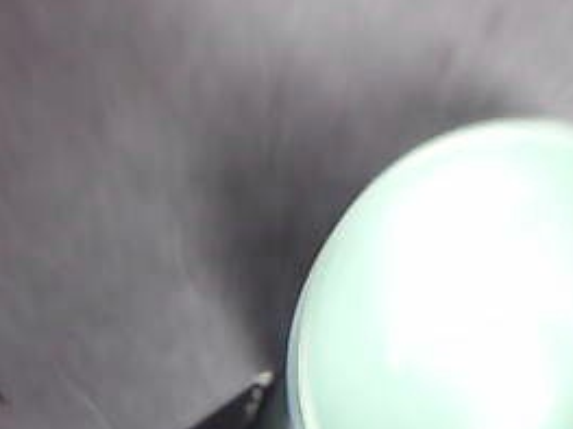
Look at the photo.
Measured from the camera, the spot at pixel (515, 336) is 13.5 inches away.
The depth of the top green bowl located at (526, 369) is 13.4 inches.
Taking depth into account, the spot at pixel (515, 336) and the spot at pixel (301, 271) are 3.1 inches apart.
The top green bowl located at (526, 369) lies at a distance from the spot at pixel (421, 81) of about 4.5 inches.
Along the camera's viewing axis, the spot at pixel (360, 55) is 14.5 inches out.
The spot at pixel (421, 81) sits 14.4 inches from the camera.
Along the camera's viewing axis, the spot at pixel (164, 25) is 14.4 inches out.
